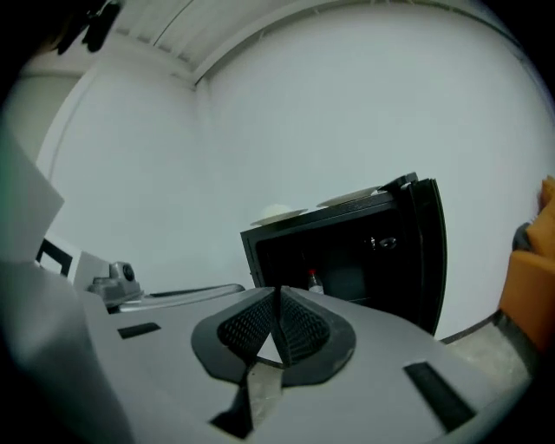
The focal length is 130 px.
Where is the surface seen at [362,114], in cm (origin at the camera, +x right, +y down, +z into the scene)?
(38.2, -49.4, 43.0)

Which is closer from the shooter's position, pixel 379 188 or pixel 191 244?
pixel 379 188

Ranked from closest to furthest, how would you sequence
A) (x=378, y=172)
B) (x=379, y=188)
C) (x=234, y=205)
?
(x=379, y=188)
(x=378, y=172)
(x=234, y=205)

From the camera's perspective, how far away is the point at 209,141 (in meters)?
0.827

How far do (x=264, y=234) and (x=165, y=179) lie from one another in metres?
0.726

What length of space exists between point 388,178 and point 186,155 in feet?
3.783

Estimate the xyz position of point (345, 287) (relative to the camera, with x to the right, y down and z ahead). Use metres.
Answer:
(0.291, 0.281, 0.502)

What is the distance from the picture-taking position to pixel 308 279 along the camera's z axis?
533mm

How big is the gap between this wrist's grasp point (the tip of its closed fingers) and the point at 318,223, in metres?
0.170

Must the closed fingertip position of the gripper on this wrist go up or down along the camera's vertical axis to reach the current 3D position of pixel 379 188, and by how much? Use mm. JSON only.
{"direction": "up", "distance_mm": 120}

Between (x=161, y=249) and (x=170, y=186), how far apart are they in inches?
13.82

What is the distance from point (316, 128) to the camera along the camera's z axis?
21.08 inches

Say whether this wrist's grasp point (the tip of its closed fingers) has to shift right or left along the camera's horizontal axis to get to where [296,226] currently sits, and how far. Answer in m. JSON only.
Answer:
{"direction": "right", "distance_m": 0.042}

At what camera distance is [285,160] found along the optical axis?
615mm

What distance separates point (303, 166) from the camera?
582 millimetres

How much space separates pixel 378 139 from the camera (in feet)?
1.384

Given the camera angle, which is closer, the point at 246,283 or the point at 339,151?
the point at 339,151

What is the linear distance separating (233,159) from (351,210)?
77.0 cm

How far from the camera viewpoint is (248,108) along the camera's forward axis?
685mm

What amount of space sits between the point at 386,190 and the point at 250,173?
0.661 m

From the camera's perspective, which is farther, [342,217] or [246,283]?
[246,283]

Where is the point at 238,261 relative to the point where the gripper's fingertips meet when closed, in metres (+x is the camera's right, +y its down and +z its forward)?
(-0.239, 0.186, 0.668)

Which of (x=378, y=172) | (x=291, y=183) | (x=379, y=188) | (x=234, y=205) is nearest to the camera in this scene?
(x=379, y=188)

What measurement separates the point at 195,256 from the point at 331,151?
0.887 meters

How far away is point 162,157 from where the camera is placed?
0.576 metres

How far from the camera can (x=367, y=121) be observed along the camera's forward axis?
0.429m

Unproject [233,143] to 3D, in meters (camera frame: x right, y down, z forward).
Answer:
(-0.289, -0.511, 0.743)
